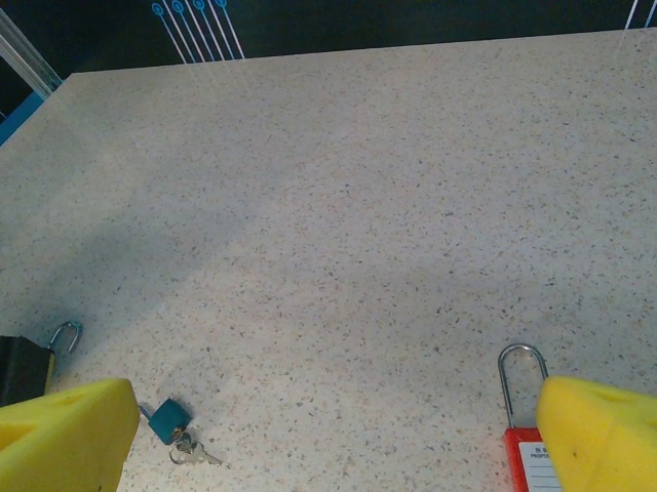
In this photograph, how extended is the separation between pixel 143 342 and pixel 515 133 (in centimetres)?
41.2

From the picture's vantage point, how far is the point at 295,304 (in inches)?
13.77

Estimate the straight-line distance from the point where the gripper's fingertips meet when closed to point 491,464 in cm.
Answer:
21.2

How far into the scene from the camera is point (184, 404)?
1.053 ft

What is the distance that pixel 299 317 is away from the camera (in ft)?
1.120

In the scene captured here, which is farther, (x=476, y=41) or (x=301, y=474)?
(x=476, y=41)

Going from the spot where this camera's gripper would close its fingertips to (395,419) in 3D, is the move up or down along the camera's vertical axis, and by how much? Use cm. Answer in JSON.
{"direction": "down", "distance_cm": 8.3}

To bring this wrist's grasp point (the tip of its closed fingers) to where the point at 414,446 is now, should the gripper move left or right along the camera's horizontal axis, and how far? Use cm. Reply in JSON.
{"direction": "right", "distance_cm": 5.5}

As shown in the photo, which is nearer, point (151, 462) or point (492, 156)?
point (151, 462)

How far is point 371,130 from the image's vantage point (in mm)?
455

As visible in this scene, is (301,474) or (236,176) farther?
(236,176)

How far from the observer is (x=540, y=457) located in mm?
230

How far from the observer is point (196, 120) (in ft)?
1.808

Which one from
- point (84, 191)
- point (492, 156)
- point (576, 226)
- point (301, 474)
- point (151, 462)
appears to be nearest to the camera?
point (301, 474)

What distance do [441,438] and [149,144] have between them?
504 mm

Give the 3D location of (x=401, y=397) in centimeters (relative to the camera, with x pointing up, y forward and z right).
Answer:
(-10.5, 28.6, 5.1)

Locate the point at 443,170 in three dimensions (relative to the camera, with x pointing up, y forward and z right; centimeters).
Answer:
(7.9, 39.6, 11.3)

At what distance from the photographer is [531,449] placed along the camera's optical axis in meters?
0.233

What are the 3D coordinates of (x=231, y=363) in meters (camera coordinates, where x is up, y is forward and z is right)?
(-0.094, 0.332, -0.081)

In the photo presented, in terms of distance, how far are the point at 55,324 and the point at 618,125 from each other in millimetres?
584

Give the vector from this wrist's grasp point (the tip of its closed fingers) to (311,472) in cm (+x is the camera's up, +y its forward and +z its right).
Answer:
(-11.7, 17.9, -1.4)

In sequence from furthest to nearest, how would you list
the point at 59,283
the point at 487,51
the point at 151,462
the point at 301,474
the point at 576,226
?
the point at 487,51
the point at 59,283
the point at 576,226
the point at 151,462
the point at 301,474

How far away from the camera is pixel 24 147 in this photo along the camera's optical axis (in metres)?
0.624

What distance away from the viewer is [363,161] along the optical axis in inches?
16.91

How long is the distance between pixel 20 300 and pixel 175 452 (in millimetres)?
274

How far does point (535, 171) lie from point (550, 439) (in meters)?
0.335

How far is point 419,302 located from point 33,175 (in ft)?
1.886
